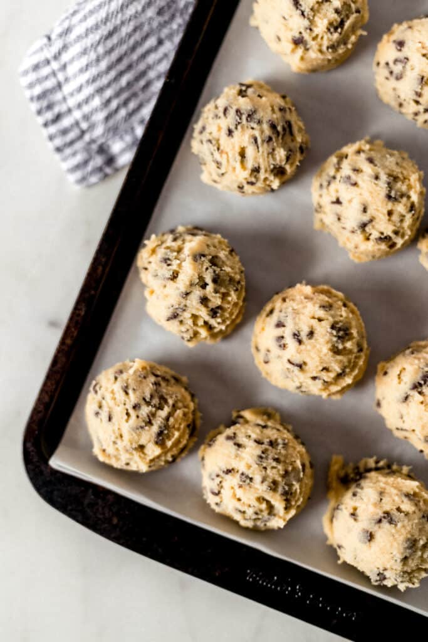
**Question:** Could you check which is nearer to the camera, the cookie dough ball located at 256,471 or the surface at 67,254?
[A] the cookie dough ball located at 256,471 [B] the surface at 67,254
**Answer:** [A]

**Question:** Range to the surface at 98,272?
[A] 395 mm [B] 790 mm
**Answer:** [A]

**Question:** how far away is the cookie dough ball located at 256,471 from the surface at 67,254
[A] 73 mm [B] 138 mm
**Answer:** [B]

